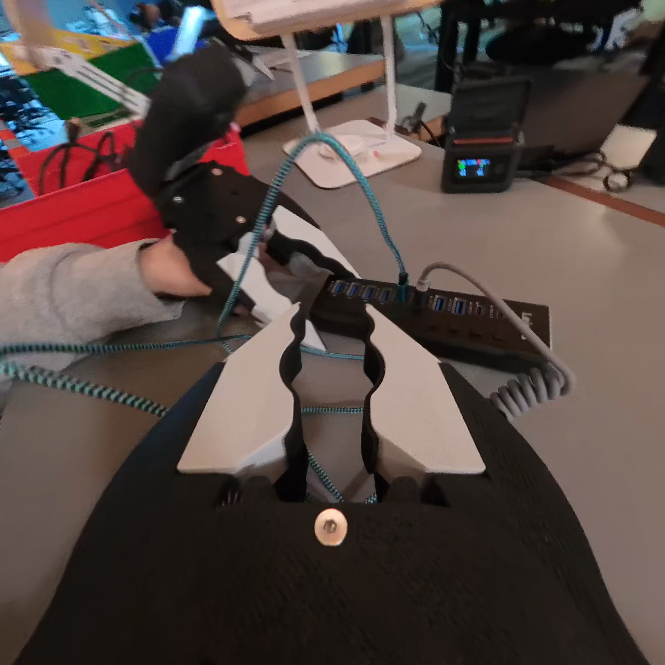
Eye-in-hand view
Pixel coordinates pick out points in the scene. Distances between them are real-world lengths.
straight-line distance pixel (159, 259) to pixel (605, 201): 427 mm
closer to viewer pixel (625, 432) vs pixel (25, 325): Pixel (625, 432)
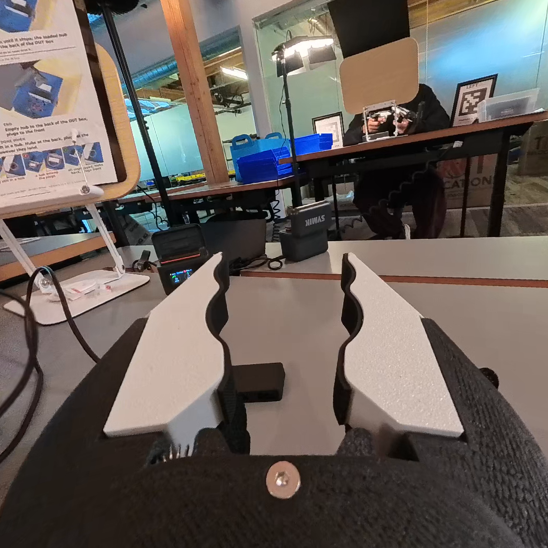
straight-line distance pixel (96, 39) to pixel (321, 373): 5733 mm
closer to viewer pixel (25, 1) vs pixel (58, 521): Pixel (58, 521)
